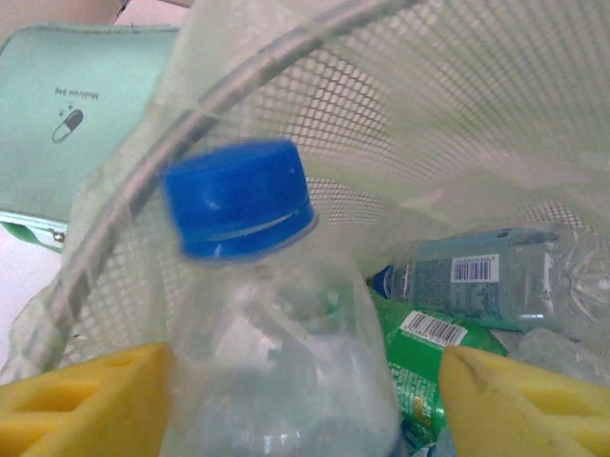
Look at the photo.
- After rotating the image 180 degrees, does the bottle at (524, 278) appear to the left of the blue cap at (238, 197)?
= yes
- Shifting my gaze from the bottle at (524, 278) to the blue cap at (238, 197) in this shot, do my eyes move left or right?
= left
